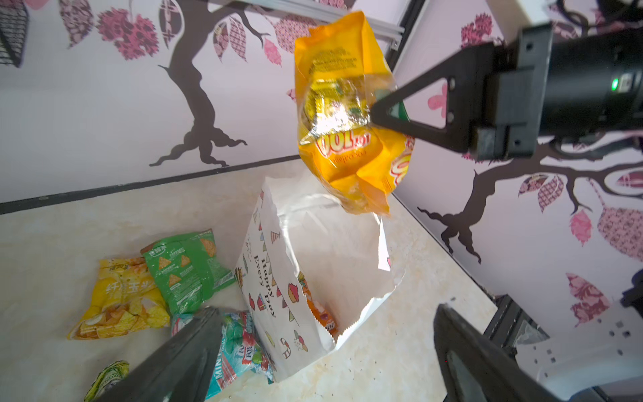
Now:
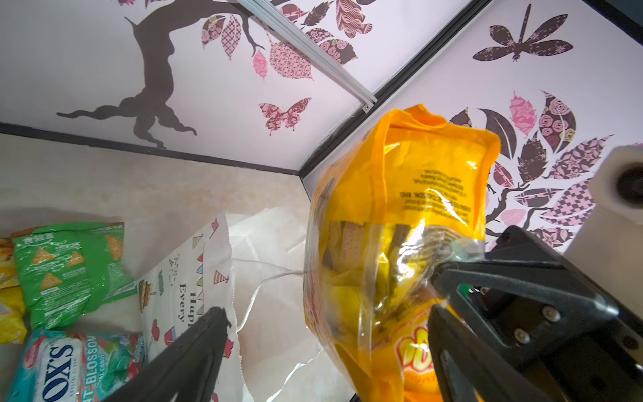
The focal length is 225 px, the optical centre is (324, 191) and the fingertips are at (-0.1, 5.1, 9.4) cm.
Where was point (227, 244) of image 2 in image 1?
[272, 204]
